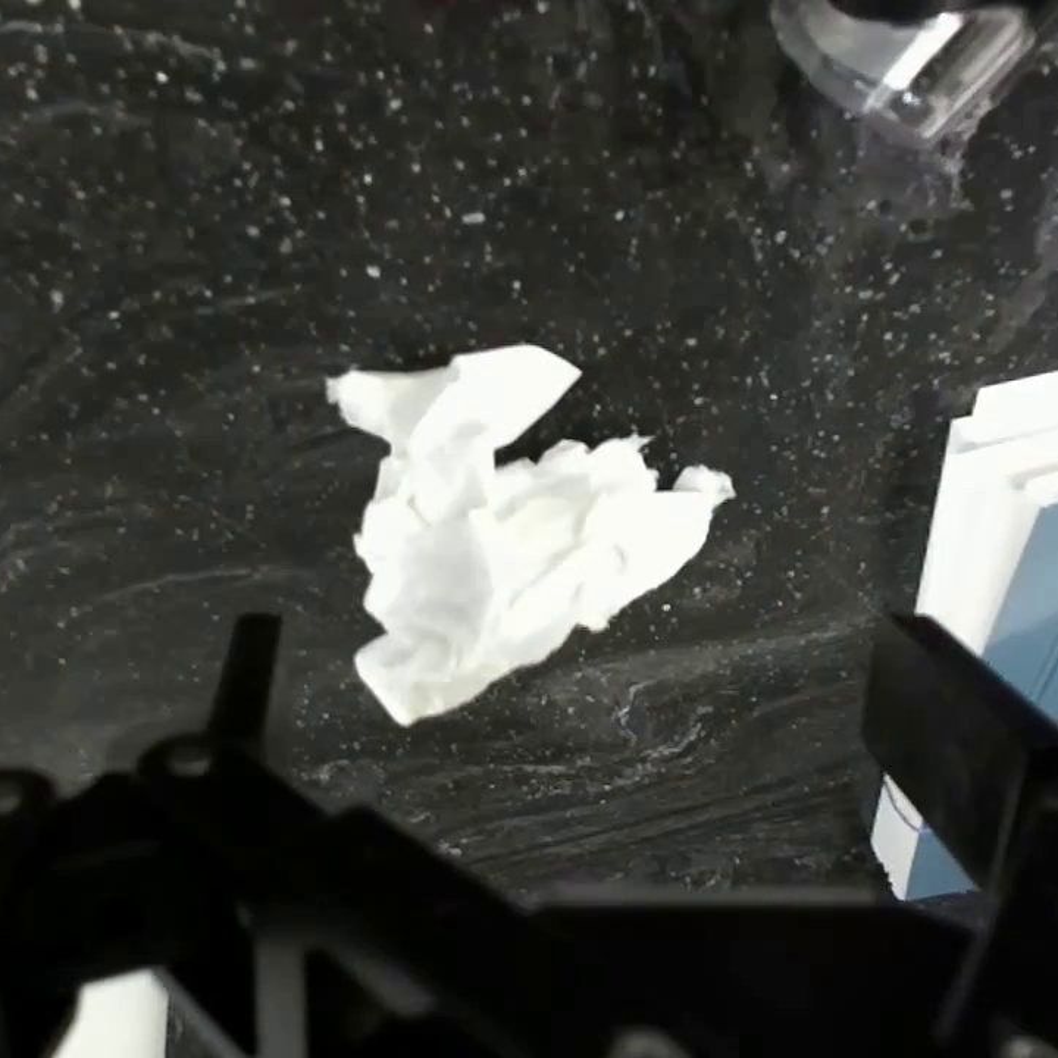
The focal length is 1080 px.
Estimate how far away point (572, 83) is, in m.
0.167
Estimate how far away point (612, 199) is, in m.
0.184
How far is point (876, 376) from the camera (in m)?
0.222
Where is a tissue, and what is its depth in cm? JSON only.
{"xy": [490, 545], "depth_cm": 25.4}
